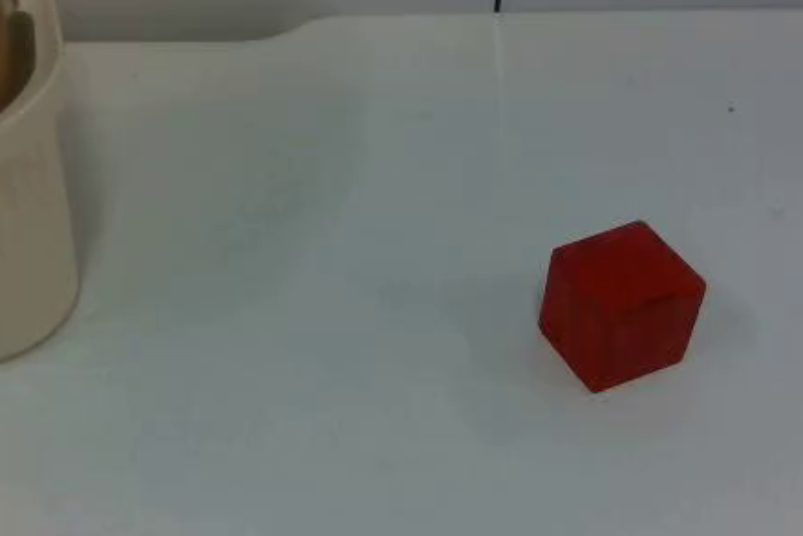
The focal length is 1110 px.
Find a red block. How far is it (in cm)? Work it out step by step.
Position in the image: (620, 306)
Edges: (542, 333), (698, 276)
Size in the image = √((698 − 542)² + (333 − 276)²) = 166 px
Real size ≈ 7.7 cm
Depth = focal length × real size ÷ size in the image = 1110 × 7.7 ÷ 166 = 51.5 cm
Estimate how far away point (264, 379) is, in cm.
54.0
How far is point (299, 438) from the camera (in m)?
0.51
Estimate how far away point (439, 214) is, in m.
0.62
